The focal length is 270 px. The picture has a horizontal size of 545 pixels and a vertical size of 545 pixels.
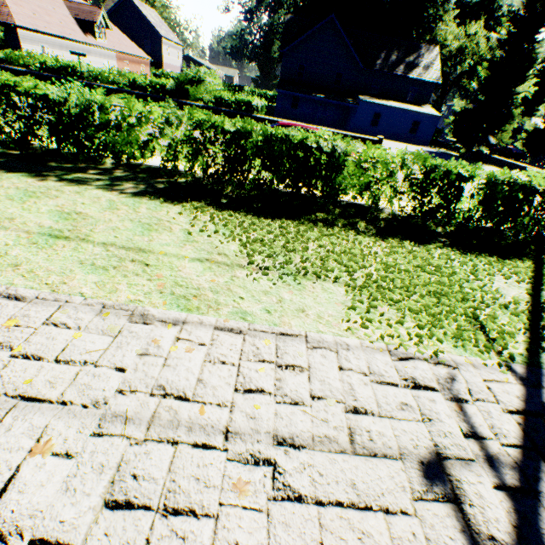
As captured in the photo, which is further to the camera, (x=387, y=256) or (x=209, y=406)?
(x=387, y=256)

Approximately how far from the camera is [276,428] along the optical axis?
2.51 meters

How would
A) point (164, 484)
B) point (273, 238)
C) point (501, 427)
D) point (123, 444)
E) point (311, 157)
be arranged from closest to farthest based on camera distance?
point (164, 484) < point (123, 444) < point (501, 427) < point (273, 238) < point (311, 157)

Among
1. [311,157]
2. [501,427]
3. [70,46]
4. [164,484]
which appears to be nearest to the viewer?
[164,484]

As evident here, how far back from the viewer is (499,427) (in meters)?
2.91

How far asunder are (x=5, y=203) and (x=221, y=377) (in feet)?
18.1

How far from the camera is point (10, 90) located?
6449 mm

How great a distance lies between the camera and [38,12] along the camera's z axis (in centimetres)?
2494

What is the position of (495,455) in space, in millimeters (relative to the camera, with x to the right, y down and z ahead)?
(2164, 1775, 2648)

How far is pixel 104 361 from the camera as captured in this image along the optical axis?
2.78 metres

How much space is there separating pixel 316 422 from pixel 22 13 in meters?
37.6

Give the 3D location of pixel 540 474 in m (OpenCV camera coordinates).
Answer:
(2.52, 1.90, 2.56)

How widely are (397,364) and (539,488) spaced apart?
1.51m

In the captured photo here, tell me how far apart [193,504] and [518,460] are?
303 cm

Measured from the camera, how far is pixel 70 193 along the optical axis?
19.4ft

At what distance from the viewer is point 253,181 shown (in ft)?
24.1

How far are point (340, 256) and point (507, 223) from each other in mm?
6011

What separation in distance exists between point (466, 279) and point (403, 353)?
308 centimetres

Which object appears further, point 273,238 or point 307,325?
point 273,238

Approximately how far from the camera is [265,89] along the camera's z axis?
75250 millimetres

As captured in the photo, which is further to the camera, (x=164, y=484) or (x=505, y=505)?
(x=505, y=505)

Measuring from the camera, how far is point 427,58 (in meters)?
36.4

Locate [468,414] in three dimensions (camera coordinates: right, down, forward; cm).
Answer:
(215, 155, 298)
